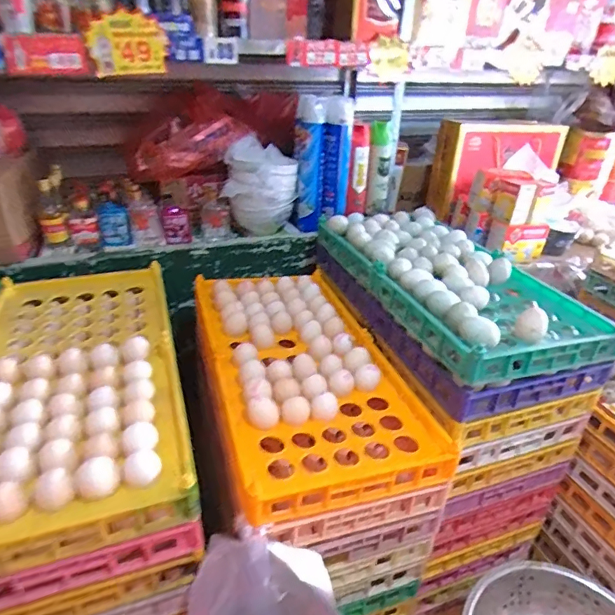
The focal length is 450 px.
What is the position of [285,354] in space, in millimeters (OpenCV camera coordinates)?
(-40, 85, 828)

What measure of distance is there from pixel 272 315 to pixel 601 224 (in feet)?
3.330

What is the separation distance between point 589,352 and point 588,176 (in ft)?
3.292

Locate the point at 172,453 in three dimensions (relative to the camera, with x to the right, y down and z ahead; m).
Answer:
(-0.162, 0.176, 0.547)

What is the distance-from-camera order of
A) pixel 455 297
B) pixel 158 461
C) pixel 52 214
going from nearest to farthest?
pixel 158 461, pixel 455 297, pixel 52 214

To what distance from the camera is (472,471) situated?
738 millimetres

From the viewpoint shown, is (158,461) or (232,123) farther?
(232,123)

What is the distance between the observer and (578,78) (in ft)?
5.252

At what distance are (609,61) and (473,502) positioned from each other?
4.282 feet

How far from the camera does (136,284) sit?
92.8 centimetres

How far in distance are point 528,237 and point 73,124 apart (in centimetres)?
124.6

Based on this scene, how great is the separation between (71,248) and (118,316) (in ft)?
1.109

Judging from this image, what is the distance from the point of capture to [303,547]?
593 millimetres

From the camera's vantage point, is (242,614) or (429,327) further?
(429,327)

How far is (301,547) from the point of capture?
23.21 inches

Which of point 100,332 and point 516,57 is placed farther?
point 516,57

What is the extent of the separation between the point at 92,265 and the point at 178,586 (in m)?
0.689

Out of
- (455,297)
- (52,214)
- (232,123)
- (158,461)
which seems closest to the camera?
(158,461)

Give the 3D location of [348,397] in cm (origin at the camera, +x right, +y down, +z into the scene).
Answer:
(6.5, 14.2, 71.9)

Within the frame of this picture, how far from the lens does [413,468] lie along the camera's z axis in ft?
1.972

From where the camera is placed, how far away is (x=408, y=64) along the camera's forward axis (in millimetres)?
1175

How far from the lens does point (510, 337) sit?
0.713m

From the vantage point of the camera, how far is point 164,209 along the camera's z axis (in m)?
1.098
